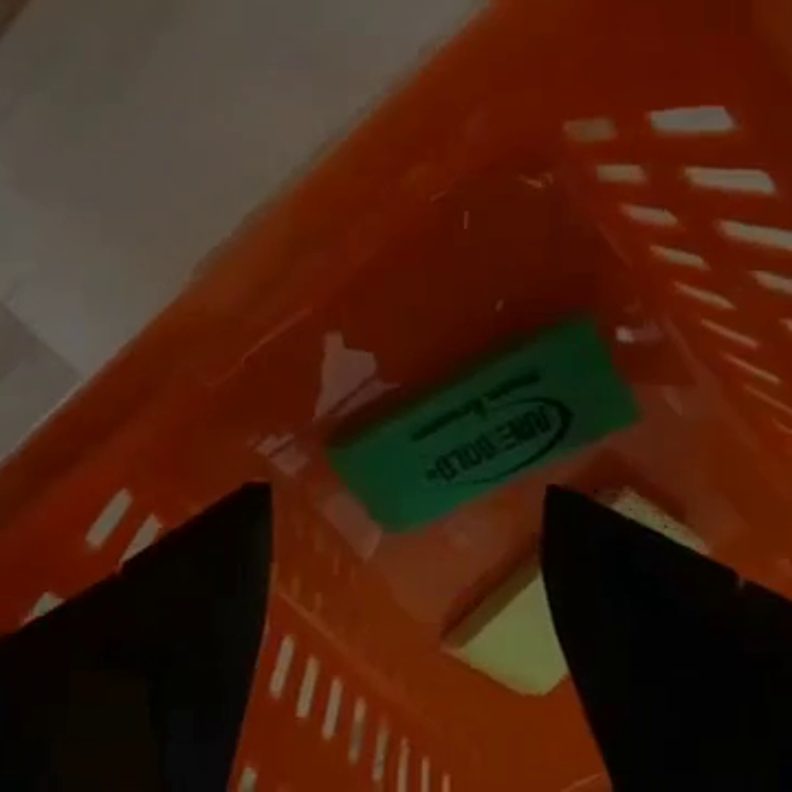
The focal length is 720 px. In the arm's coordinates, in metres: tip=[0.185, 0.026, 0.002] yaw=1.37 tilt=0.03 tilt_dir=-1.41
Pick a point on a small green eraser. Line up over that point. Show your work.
Small green eraser: at (540, 399)
Spot straight below the gripper: (414, 494)
Offset right in the image ≈ 0.019 m
Offset up in the image ≈ 0.017 m
Image right, in the arm's axes = (cos(yaw), sin(yaw)) = (cos(1.37), sin(1.37)) = (0.199, 0.980)
Image up, in the arm's axes = (-sin(yaw), cos(yaw)) = (-0.980, 0.199)
Move = offset right · image right + offset up · image up = 0.019 · (0.199, 0.980) + 0.017 · (-0.980, 0.199) = (-0.013, 0.022) m
New position = tip + move = (0.185, 0.026) + (-0.013, 0.022) = (0.172, 0.048) m
Distance to move = √((-0.013)² + 0.022²) = 0.026 m
Lined up before the move (within 0.02 m)? 0.026 ≥ 0.02, so no
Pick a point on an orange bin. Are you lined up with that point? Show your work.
Orange bin: at (634, 166)
Spot straight below the gripper: (414, 494)
Offset right in the image ≈ 0.025 m
Offset up in the image ≈ 0.053 m
Image right, in the arm's axes = (cos(yaw), sin(yaw)) = (cos(1.37), sin(1.37)) = (0.199, 0.980)
Image up, in the arm's axes = (-sin(yaw), cos(yaw)) = (-0.980, 0.199)
Move = offset right · image right + offset up · image up = 0.025 · (0.199, 0.980) + 0.053 · (-0.980, 0.199) = (-0.047, 0.035) m
New position = tip + move = (0.185, 0.026) + (-0.047, 0.035) = (0.138, 0.061) m
Distance to move = √((-0.047)² + 0.035²) = 0.059 m
Lined up (within 0.02 m)? 0.059 ≥ 0.02, so no
